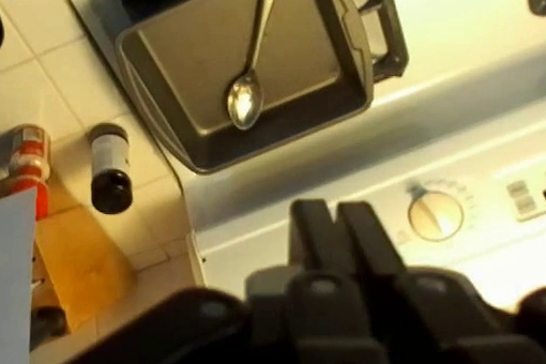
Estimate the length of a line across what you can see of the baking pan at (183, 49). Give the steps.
Physical size ~ 24.5 cm
Edges: (139, 109), (360, 18)
Size in pixels = sqrt((360 - 139)**2 + (109 - 18)**2) = 239 px
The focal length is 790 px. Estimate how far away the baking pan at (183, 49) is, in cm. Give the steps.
Depth = focal length * physical size / size in pixels = 790 * 24.5 / 239 = 81.0 cm
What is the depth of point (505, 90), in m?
0.905
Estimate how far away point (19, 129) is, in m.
0.889
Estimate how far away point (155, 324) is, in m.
0.117
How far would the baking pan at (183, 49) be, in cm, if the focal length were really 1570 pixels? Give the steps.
Depth = focal length * physical size / size in pixels = 1570 * 24.5 / 239 = 160.9 cm
